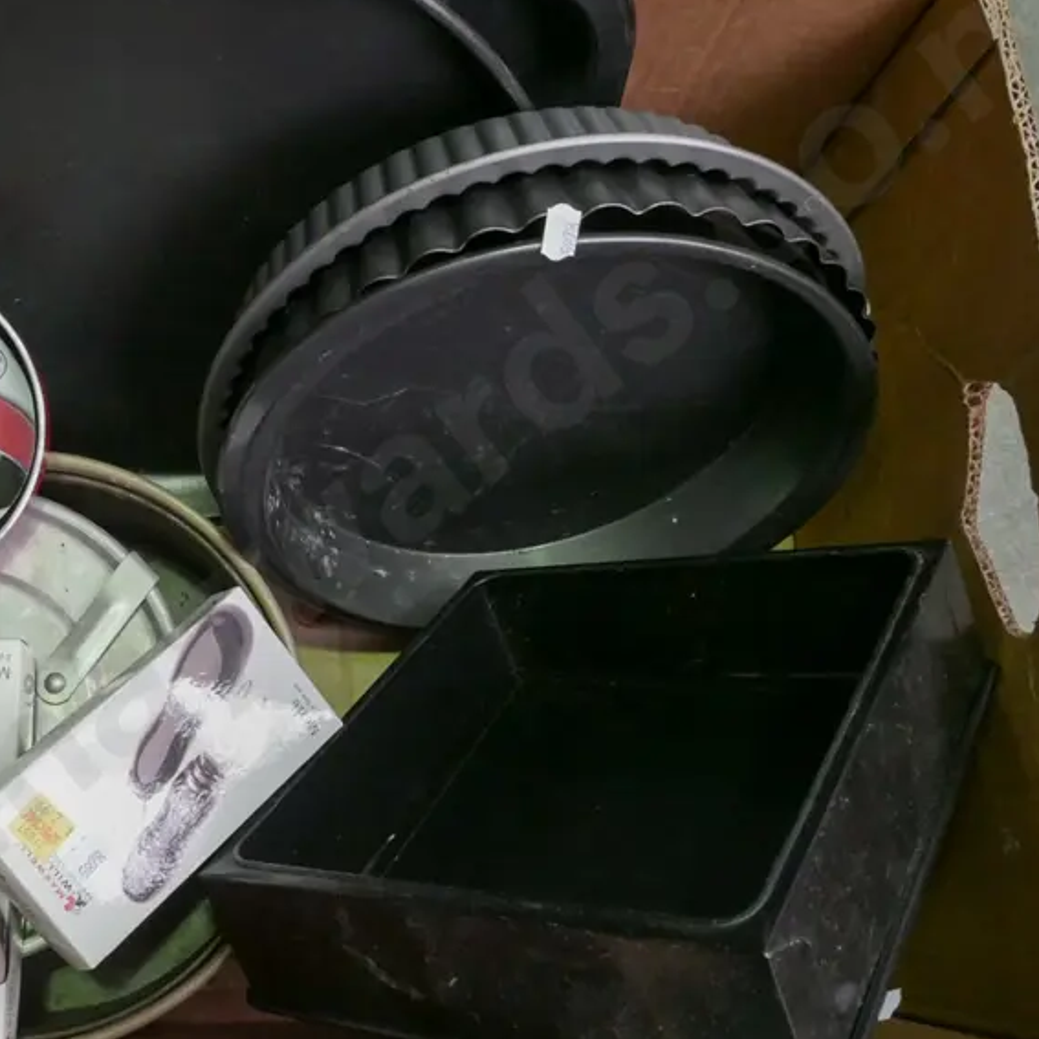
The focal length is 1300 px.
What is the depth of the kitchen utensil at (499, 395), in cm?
53.5
